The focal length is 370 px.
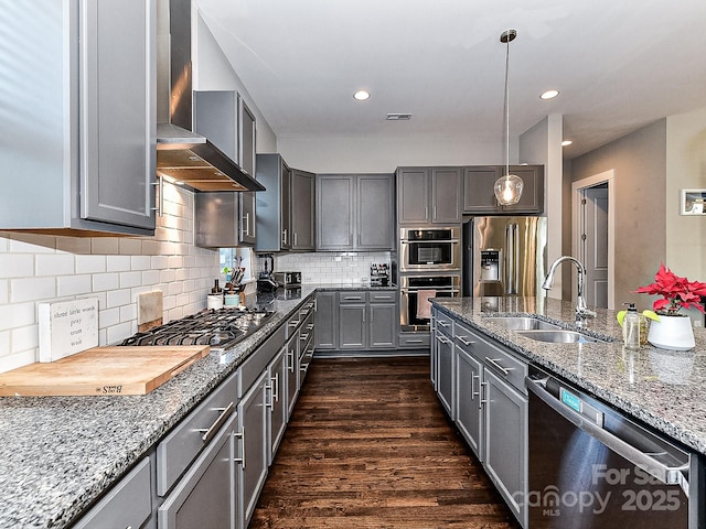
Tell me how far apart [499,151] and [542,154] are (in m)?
0.69

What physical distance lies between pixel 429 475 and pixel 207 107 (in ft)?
8.22

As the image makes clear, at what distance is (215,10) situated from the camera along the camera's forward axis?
237 cm

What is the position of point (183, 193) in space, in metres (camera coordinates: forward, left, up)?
(2.36, 1.09, 0.46)

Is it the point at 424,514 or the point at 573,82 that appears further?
the point at 573,82

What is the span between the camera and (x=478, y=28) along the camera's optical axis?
2609 millimetres

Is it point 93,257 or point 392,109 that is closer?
point 93,257

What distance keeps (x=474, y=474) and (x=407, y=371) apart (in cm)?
187

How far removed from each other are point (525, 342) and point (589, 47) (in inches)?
104

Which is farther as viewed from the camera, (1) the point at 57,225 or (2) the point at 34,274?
(2) the point at 34,274

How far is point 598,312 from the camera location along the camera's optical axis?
2373 millimetres

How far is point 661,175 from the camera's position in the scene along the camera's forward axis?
4.34m

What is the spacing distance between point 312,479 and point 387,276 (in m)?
3.13

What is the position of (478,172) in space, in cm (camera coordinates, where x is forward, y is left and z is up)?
(455, -156, 115)

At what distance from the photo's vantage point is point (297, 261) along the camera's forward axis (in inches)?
199

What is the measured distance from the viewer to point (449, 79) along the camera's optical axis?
11.1 feet

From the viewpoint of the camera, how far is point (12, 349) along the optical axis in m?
1.13

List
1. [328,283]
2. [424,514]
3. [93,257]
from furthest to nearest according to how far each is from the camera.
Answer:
[328,283] → [424,514] → [93,257]

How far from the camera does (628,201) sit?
4902 mm

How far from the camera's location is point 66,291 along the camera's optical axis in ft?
4.47

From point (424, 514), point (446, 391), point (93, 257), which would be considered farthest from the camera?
point (446, 391)

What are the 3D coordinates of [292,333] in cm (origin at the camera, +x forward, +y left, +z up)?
(274, 45, -52)

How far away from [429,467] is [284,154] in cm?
422
